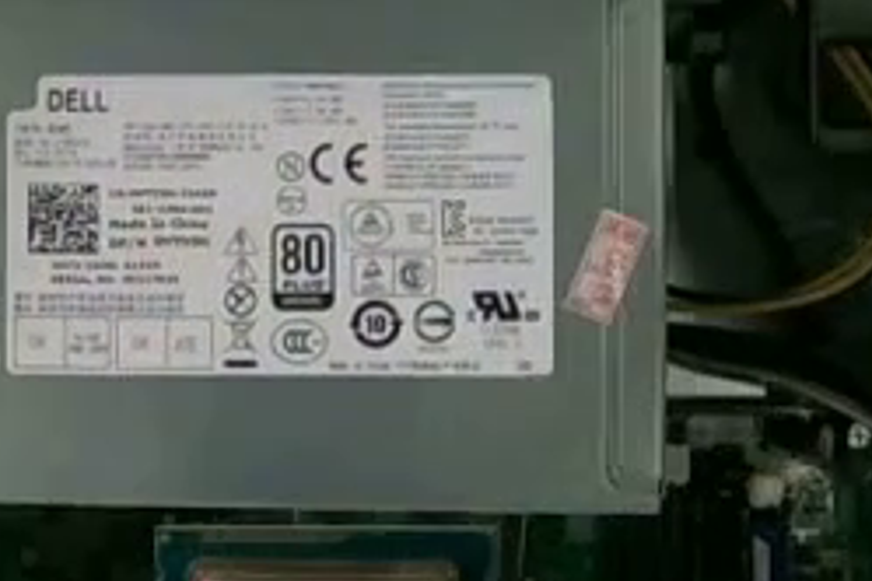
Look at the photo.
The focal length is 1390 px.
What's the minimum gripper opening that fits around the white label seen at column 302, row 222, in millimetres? 42 millimetres.
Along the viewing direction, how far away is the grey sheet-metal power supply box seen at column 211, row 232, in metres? 0.197 metres.
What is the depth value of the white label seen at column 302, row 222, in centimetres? 19.7 centimetres.
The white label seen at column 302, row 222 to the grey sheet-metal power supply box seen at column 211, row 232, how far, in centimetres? 1.3 centimetres.
